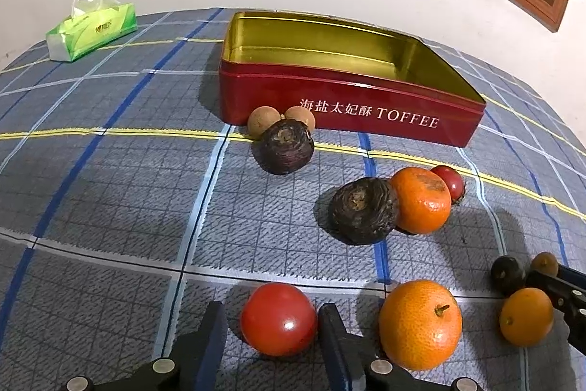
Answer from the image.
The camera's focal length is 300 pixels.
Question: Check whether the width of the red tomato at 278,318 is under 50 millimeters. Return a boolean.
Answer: True

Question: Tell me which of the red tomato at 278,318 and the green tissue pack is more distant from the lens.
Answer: The green tissue pack.

